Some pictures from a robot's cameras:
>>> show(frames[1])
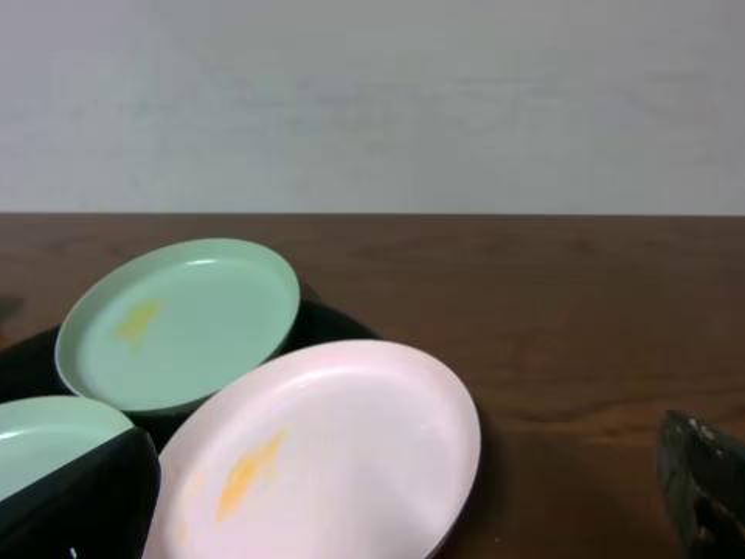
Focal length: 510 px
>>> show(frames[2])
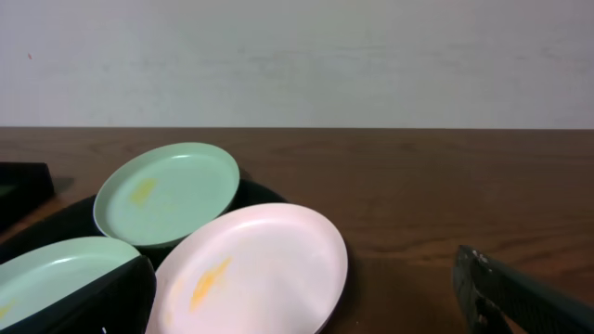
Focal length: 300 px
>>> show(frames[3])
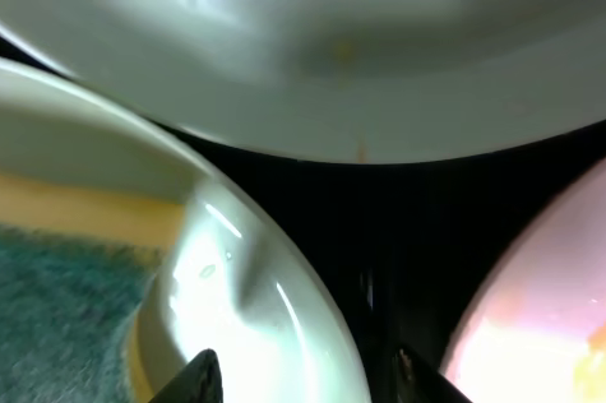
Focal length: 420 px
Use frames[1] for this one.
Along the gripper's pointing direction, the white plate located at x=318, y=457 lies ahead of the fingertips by 14.7cm.
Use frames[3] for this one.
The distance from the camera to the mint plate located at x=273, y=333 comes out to 11.1cm.
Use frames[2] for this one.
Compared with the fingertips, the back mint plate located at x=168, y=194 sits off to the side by 17.0cm to the left.
